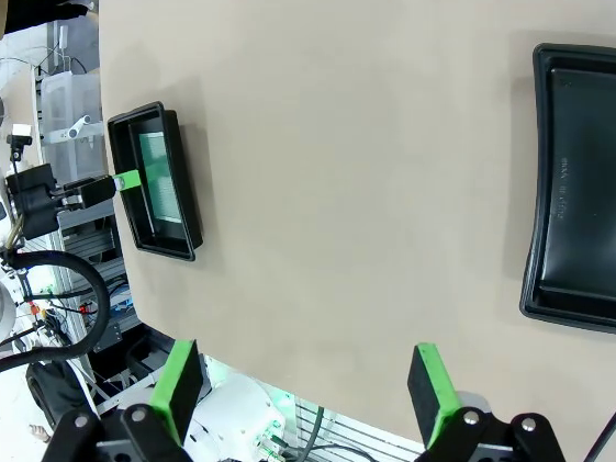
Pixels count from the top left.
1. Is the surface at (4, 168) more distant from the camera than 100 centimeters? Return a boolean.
True
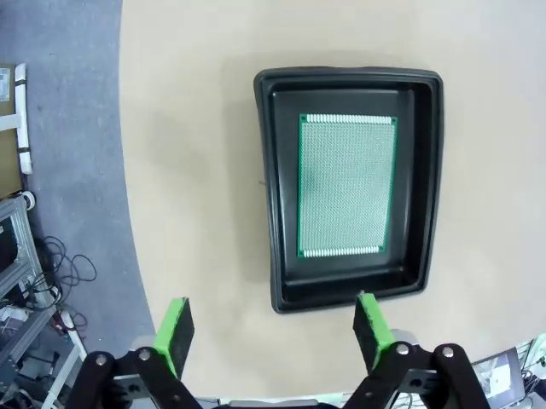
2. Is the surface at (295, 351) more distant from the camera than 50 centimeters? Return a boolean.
False
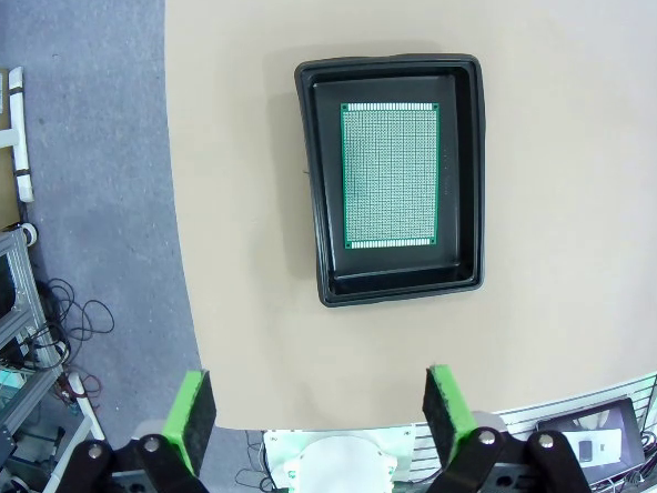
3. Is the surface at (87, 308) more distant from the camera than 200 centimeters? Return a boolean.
False
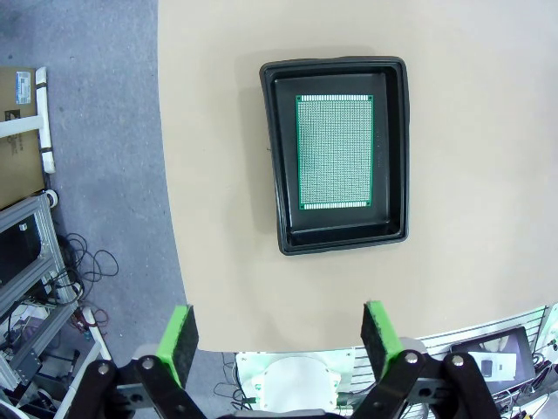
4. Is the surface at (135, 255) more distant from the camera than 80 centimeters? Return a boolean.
True
